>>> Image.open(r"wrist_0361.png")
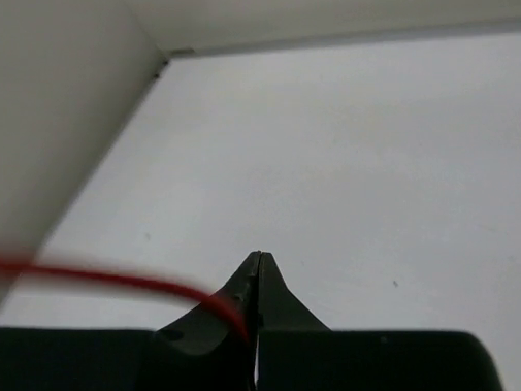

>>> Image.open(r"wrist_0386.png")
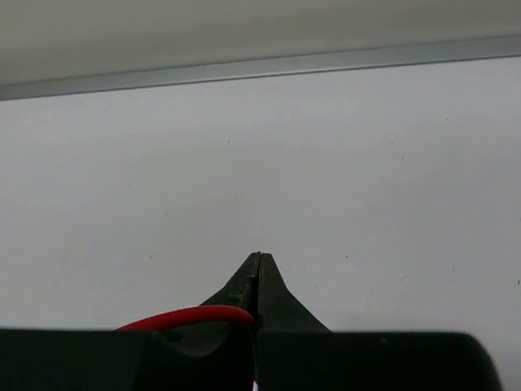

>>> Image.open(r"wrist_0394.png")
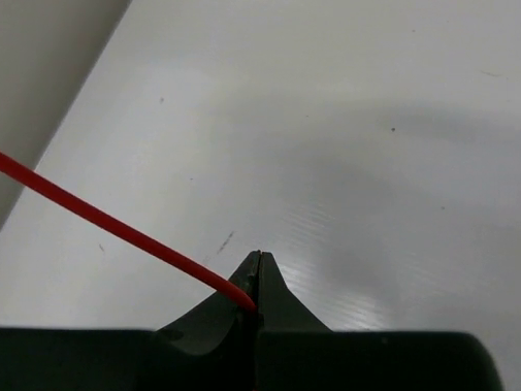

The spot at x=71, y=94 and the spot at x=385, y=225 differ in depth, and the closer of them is the spot at x=385, y=225.
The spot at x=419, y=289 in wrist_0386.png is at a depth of 25.0 centimetres.
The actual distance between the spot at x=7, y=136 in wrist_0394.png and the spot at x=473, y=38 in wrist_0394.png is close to 54.3 centimetres.
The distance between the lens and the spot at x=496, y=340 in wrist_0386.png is 22.5 centimetres.
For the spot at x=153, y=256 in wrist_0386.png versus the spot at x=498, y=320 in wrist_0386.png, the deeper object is the spot at x=153, y=256 in wrist_0386.png.
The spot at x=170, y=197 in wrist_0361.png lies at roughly 45.3 centimetres from the camera.
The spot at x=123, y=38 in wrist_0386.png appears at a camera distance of 40.4 centimetres.
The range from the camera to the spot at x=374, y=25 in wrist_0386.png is 34.8 centimetres.
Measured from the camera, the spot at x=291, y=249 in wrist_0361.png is 34.6 centimetres away.
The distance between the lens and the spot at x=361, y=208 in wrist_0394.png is 29.7 centimetres.
